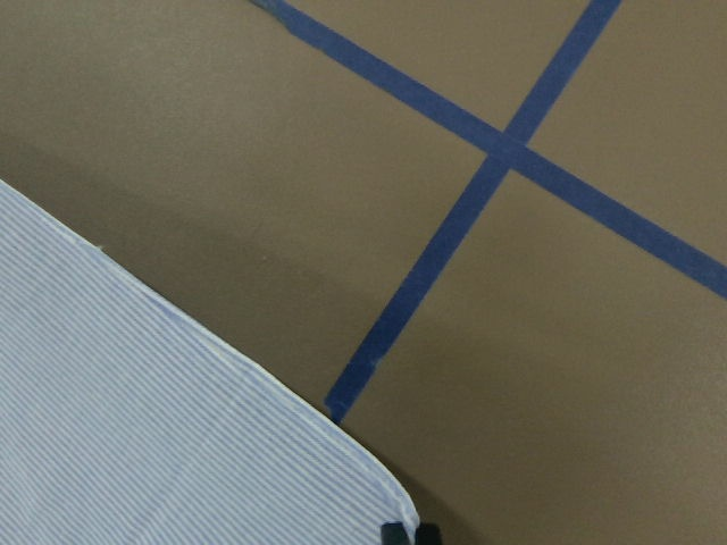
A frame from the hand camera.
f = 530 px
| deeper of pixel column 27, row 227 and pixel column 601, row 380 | Pixel column 27, row 227. |
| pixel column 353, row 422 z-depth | 199 mm. |
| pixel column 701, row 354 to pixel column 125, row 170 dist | 234 mm. |
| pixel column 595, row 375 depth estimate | 190 mm. |
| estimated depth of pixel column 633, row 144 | 196 mm. |
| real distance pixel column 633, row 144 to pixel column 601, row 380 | 88 mm. |
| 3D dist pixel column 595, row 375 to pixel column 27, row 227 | 232 mm. |
